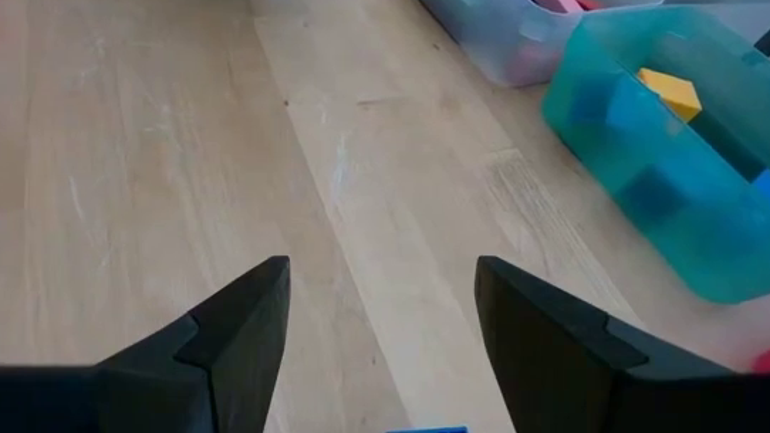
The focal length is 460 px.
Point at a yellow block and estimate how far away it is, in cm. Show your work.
Pixel: (675, 91)
Edge pixels: (655, 71), (698, 112)
Size in pixels = √((698 − 655)² + (112 − 71)²) = 59 px
True size ≈ 4.0 cm
Distance = focal length × true size ÷ size in pixels = 460 × 4.0 ÷ 59 = 31.2 cm
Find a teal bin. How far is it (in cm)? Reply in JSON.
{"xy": [695, 176], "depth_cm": 23.9}
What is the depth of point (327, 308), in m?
0.212
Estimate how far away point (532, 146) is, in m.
0.305
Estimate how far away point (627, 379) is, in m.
0.058
